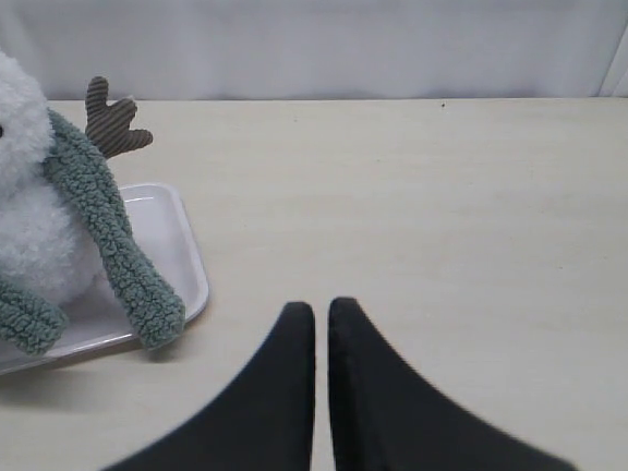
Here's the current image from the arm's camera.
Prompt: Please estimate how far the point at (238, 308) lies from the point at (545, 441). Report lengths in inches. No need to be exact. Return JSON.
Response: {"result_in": 8}

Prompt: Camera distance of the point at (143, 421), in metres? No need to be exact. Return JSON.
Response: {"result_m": 0.31}

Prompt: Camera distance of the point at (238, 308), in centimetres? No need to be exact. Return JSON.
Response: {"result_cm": 39}

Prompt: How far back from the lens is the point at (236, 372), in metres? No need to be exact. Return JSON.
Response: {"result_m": 0.35}

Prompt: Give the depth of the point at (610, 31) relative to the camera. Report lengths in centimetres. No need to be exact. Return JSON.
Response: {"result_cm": 65}

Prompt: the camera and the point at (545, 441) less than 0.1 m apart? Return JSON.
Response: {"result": false}

